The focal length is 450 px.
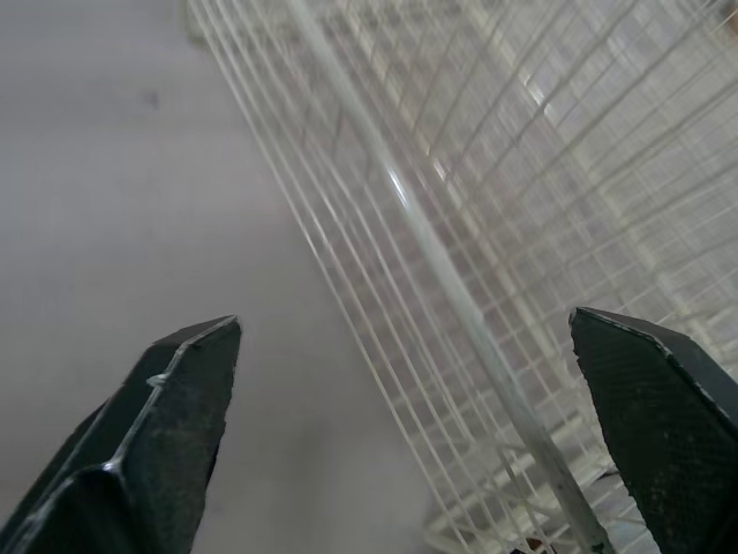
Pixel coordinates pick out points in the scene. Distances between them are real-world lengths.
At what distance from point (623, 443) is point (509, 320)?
122 mm

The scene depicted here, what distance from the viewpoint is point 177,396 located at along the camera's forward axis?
0.223 feet

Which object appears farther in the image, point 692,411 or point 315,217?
point 315,217

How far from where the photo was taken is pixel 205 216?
0.580ft

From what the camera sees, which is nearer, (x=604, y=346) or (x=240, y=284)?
(x=604, y=346)

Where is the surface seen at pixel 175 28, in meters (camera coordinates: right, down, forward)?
(-0.086, -0.113, 0.202)

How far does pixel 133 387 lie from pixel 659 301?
0.779 ft

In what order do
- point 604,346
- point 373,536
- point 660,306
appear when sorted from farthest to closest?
point 660,306 > point 373,536 > point 604,346

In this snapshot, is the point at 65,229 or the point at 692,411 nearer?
the point at 692,411

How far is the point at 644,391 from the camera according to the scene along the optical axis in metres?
0.073

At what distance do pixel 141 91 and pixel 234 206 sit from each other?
0.065 meters

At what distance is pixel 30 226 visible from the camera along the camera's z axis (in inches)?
6.27

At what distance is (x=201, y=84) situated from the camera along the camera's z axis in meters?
0.196

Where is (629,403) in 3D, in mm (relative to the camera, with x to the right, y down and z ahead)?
(46, 22, 78)

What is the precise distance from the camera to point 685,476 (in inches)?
2.54

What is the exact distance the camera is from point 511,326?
0.199 m

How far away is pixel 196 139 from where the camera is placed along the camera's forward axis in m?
0.187

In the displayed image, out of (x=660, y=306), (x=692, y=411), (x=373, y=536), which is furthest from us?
(x=660, y=306)

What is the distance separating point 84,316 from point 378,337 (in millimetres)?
104

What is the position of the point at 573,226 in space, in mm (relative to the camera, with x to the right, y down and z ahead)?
(103, -26, 224)

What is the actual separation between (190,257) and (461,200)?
12.3 centimetres

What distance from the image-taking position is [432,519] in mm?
160

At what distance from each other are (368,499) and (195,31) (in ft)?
0.690
